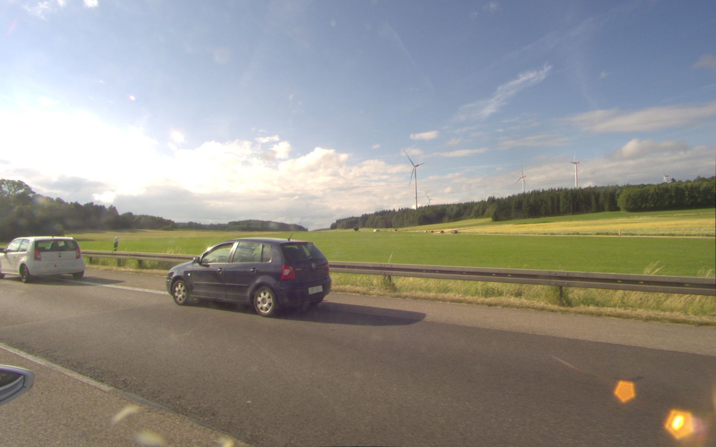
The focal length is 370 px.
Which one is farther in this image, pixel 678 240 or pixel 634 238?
pixel 634 238

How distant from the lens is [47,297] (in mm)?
8774

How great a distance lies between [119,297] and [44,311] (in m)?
1.77

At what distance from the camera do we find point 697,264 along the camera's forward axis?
101ft

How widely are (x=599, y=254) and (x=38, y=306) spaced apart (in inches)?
1931

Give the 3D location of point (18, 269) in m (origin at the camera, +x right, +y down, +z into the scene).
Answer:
(-11.39, 1.25, 12.26)

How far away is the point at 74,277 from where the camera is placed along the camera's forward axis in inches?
520

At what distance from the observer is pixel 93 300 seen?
8577mm

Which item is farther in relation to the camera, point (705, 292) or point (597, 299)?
point (597, 299)

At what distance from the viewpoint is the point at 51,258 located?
39.8 ft

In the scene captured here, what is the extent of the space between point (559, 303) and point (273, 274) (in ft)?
19.3

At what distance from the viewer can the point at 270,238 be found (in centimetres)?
766

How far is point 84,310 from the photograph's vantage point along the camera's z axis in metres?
7.39

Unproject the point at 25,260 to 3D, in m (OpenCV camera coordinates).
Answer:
(-10.87, 0.95, 11.94)

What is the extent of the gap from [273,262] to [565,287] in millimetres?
6123

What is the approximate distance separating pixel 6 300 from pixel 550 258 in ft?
139

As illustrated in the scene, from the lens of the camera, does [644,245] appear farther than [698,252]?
Yes

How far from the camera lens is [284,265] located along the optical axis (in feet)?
21.9

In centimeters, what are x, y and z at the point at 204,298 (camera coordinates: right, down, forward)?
(-320, 137, 761)

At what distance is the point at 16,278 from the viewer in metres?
12.9

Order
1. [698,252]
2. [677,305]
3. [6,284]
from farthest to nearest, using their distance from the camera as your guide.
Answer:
[698,252], [6,284], [677,305]

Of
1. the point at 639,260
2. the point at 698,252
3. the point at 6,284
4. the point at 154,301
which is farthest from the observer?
the point at 698,252

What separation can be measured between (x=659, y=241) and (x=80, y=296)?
272ft
